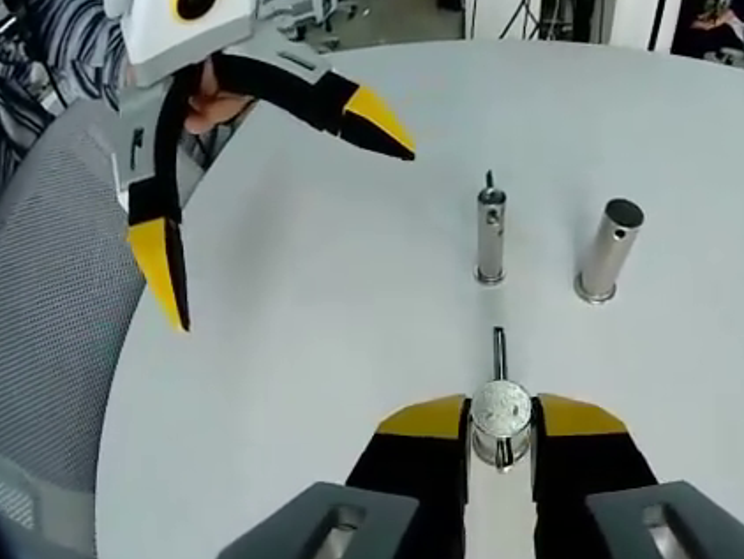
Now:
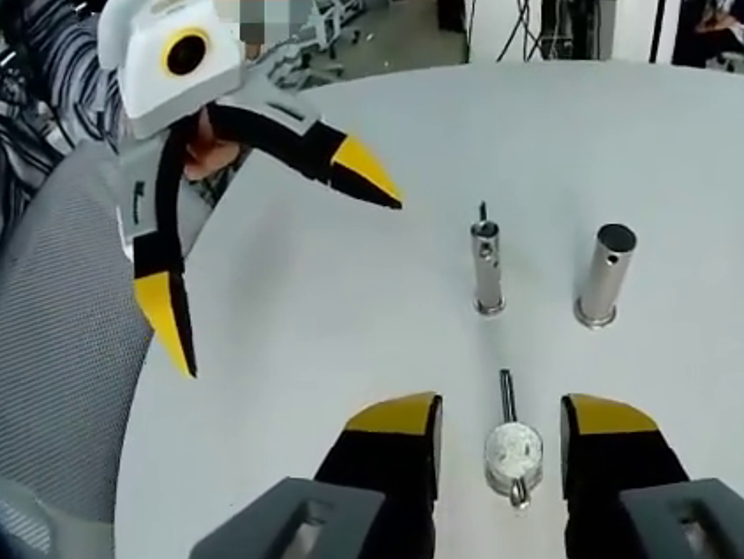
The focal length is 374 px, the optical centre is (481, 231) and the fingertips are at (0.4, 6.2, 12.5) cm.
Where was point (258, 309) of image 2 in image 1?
[254, 268]
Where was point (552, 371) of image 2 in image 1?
[549, 343]
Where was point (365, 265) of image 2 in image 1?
[367, 228]
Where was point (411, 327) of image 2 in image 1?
[410, 294]
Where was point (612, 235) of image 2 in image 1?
[619, 210]
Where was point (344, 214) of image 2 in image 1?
[350, 173]
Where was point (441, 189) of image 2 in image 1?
[446, 156]
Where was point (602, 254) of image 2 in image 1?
[609, 229]
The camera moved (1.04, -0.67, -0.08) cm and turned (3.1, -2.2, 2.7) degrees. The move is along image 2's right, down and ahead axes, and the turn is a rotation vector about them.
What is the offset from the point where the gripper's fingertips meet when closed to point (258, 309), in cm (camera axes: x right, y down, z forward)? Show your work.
Same point in image 1: (254, 268)
Lens distortion: too large to triangulate
Depth by eye ~ 22.4 cm
Right of the camera ~ -15.7 cm
Down from the camera ~ 5.4 cm
From the fingertips = (right, down, depth) - fingertips = (-15.7, 5.4, 22.4) - (0.4, 6.2, 12.5) = (-16.1, -0.8, 9.9) cm
If I closed now, would that point be between the fingertips? no
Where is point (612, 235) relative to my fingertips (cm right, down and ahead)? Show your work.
Same point in image 1: (619, 210)
Lens distortion: small
Without the rotation = (619, 210) rotated by (-3.1, 2.2, -2.7) degrees = (635, 223)
Parallax in x = 635 - 612 = 23 px
Pixels from centre = 635 - 481 = 154 px
Depth = (focal length * move right - pixels from centre * move ahead) / parallax = (374 * 1.04 - 154 * (-0.08)) / 23 = (388.96 - (-12.32)) / 23 = 401.28 / 23 = 17.4 cm
Right of the camera ~ 6.4 cm
Down from the camera ~ 0.2 cm
From the fingertips = (right, down, depth) - fingertips = (6.4, 0.2, 17.4) - (0.4, 6.2, 12.5) = (6.0, -6.0, 4.9) cm
If I closed now, would that point be between the fingertips? no
